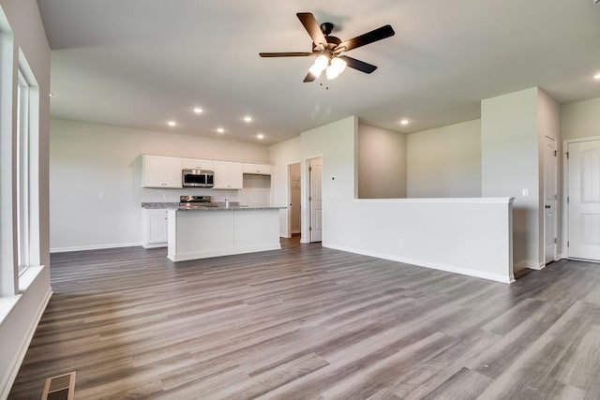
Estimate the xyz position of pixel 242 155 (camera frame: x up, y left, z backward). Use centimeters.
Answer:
(127, 163, -818)

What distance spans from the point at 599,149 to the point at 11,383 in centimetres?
735

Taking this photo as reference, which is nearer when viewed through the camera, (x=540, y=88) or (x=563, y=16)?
(x=563, y=16)

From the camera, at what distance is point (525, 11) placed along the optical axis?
2514 mm

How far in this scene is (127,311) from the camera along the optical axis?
271 cm

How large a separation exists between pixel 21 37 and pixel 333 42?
2.36m

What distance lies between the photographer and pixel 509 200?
12.1 feet

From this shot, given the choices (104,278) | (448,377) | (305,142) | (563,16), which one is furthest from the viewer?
(305,142)

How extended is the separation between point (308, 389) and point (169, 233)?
445 centimetres

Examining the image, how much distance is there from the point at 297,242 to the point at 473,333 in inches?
201

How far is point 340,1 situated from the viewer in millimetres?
2404

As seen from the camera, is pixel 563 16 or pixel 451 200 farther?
pixel 451 200

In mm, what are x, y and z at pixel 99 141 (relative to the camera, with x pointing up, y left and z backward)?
(1259, 4335, -6266)

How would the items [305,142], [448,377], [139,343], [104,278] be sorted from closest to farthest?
[448,377] → [139,343] → [104,278] → [305,142]

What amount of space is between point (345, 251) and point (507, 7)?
14.2 feet

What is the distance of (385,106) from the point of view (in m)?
5.13

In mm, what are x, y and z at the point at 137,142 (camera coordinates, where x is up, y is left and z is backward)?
(1318, 3749, -6668)

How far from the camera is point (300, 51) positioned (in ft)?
10.4

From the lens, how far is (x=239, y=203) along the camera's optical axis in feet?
26.3

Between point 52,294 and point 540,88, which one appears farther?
point 540,88

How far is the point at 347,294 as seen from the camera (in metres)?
3.16

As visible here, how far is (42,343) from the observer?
6.88 feet

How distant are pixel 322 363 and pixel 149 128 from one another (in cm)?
655
